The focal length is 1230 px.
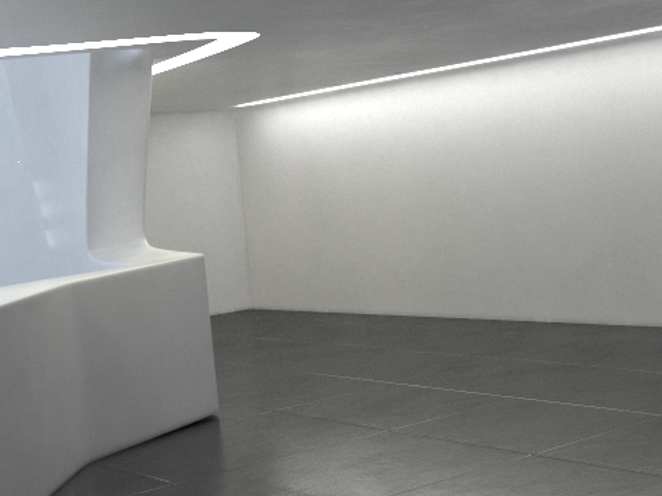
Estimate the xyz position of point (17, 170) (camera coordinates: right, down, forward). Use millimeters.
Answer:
(-4331, -1072, 16744)

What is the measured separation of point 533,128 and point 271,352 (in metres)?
4.97

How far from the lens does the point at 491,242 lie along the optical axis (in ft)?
62.2

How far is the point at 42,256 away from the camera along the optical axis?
16.7m

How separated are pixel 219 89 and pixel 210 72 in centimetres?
279

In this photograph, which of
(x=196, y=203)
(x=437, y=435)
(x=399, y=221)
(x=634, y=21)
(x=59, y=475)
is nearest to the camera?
(x=59, y=475)

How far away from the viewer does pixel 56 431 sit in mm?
10432

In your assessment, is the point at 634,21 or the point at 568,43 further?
the point at 568,43

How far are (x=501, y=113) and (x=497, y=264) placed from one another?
2.29m

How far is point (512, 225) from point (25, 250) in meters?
7.14

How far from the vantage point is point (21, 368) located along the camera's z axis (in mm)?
9671

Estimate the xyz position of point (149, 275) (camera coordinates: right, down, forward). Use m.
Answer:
(-1.81, 0.28, 12.19)

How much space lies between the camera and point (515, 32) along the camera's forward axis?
46.9ft

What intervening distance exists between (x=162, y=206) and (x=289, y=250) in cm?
249

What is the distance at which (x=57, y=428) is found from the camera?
10476 millimetres

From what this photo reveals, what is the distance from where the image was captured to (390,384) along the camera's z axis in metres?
14.2

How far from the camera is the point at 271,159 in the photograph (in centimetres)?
2284

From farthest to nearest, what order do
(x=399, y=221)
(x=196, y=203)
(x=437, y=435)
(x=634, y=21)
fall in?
(x=196, y=203)
(x=399, y=221)
(x=634, y=21)
(x=437, y=435)

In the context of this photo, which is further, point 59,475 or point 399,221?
point 399,221

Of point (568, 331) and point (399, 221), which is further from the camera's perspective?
point (399, 221)

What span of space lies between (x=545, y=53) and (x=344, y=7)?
7345 mm

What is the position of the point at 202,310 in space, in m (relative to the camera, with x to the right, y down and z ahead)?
(-1.35, 0.66, 12.94)

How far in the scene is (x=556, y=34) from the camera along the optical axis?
14.9 m
